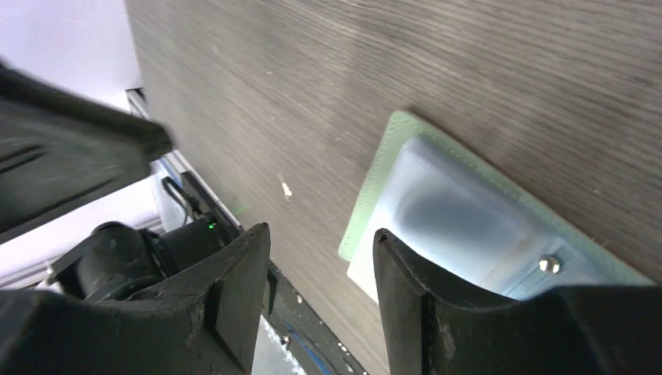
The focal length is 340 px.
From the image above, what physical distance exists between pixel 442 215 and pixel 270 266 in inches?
8.74

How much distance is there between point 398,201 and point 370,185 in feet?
0.088

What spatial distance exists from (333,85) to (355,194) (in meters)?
0.061

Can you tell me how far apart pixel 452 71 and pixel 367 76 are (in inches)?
1.69

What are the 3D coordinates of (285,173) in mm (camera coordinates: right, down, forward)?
(-30, -14, 246)

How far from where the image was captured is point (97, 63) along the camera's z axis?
46.4cm

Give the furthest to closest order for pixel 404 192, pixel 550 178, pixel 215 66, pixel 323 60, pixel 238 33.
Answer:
1. pixel 215 66
2. pixel 238 33
3. pixel 323 60
4. pixel 404 192
5. pixel 550 178

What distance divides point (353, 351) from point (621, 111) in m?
0.236

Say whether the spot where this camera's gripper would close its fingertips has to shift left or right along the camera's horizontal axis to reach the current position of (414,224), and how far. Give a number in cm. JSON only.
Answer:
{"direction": "right", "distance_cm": 4.3}

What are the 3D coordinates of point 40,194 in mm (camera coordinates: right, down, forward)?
(-110, 1, 128)

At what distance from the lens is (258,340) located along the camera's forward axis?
44.0 cm

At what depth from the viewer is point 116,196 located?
582 mm

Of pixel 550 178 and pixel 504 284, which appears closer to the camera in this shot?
pixel 550 178

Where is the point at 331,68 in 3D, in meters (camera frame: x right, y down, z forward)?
(0.002, -0.063, 0.172)

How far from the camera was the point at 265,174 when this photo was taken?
0.270 meters

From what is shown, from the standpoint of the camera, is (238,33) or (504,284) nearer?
(504,284)

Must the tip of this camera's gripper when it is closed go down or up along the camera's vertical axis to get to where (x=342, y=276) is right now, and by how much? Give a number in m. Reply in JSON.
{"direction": "down", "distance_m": 0.041}

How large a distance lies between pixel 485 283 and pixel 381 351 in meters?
0.122

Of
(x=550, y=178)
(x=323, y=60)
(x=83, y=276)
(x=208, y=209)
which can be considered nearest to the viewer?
(x=550, y=178)

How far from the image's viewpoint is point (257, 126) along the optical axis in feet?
0.830

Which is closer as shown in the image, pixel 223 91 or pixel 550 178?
pixel 550 178

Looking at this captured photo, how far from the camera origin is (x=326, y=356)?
12.10 inches

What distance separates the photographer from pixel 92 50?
17.74 inches

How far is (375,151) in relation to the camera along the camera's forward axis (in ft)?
0.557

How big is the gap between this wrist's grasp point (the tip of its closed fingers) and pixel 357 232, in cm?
5.5

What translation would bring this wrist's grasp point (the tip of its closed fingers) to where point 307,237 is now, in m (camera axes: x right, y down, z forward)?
(-0.012, 0.017, 0.106)

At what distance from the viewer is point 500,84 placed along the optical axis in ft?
0.371
